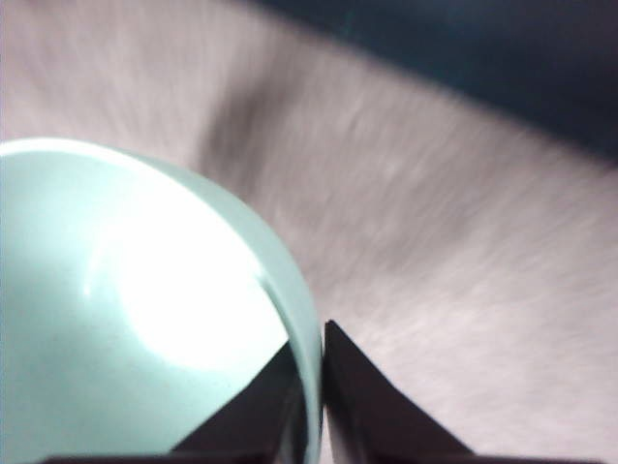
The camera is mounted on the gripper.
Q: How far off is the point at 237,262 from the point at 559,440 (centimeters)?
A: 16.5 cm.
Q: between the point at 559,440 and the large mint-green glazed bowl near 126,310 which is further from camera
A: The point at 559,440.
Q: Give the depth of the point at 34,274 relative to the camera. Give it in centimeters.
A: 13.2 cm.
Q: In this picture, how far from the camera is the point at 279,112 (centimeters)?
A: 19.0 cm.
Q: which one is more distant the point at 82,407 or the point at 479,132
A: The point at 479,132.
